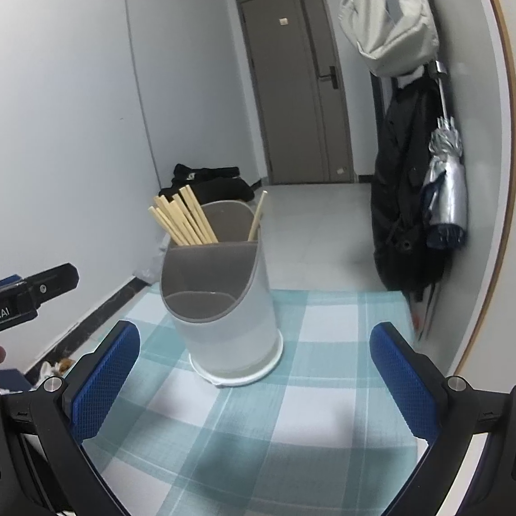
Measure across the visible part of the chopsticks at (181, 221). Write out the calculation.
True span ≈ 4.8 cm
Edge pixels: (165, 230), (203, 211)
Span in pixels = √((203 - 165)² + (230 - 211)²) = 42 px
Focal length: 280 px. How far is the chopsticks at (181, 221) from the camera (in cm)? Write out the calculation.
Distance = focal length · true span / span in pixels = 280 · 4.8 / 42 = 32.0 cm
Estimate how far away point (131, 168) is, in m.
1.27
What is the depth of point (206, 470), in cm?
18.6
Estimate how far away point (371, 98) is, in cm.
204.4
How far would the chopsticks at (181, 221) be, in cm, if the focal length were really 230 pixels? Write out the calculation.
Distance = focal length · true span / span in pixels = 230 · 4.8 / 42 = 26.3 cm
